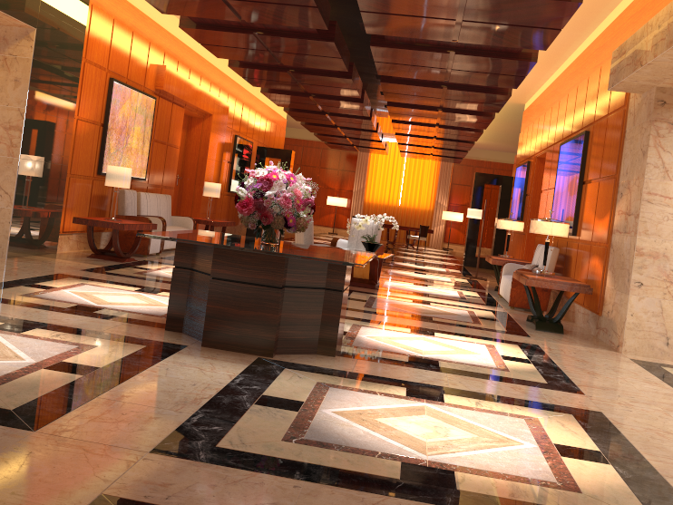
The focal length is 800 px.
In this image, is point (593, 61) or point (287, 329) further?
point (593, 61)

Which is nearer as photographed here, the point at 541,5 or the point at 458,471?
the point at 458,471

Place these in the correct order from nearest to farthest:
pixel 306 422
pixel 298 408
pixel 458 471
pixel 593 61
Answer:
pixel 458 471
pixel 306 422
pixel 298 408
pixel 593 61

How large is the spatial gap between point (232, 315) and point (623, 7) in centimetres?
715

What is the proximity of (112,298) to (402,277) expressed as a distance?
310 inches

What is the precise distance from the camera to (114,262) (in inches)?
415

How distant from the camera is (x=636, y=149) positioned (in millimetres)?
8722

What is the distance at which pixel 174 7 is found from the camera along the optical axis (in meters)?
9.62

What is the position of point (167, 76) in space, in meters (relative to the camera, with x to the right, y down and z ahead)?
(-2.95, -3.06, 13.73)

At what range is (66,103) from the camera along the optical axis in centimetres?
1025

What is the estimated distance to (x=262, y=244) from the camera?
6.17 meters

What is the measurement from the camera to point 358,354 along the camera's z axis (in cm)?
624

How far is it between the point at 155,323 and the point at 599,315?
539 cm

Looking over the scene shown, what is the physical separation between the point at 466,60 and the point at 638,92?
2.68 m

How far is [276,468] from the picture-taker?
3.37 meters

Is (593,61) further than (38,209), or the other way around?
(593,61)

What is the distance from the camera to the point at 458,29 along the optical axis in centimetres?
917

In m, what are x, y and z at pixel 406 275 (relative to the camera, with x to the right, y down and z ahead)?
(1.32, 0.42, 15.35)

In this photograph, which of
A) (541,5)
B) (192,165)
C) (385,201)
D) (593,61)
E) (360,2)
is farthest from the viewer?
(385,201)

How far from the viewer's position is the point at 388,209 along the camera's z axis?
33.1m

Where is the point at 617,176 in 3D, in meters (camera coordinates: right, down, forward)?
(3.21, -0.88, 9.33)

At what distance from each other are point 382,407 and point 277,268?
139 cm

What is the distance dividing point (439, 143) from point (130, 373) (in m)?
19.1
